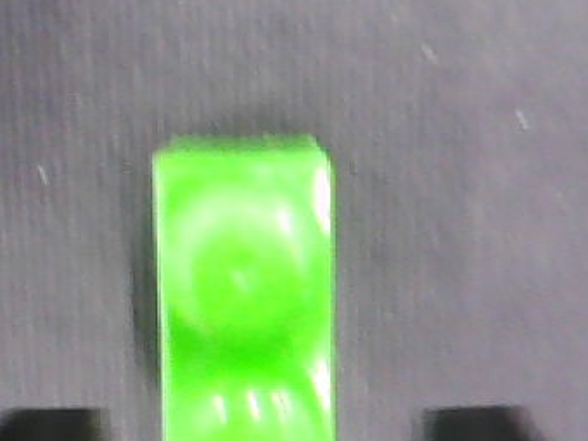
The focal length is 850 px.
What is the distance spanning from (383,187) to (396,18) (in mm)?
34

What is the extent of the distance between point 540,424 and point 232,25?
0.348 ft

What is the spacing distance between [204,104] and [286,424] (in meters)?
0.07

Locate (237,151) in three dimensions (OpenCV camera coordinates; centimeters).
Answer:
(-1.0, -1.2, 15.2)

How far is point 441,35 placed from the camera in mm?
170

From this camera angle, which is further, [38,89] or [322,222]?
[38,89]

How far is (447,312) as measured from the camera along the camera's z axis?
7.13 inches

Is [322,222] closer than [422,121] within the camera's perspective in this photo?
Yes

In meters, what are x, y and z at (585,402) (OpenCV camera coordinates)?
(0.062, 0.038, 0.184)

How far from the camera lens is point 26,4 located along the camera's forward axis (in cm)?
16.8

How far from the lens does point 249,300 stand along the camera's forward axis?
14.4 cm

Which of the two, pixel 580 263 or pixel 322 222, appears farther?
pixel 580 263

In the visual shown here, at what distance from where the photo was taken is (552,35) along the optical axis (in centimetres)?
17.1

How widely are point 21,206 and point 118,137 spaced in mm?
25

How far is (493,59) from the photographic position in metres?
0.17

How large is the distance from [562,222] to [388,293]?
38mm

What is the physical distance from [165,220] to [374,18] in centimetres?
6.0

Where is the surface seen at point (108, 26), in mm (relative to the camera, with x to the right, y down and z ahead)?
(-37, -39, 169)

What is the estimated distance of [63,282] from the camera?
179 mm

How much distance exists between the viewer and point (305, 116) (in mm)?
173

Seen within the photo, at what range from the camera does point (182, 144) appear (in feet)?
0.57
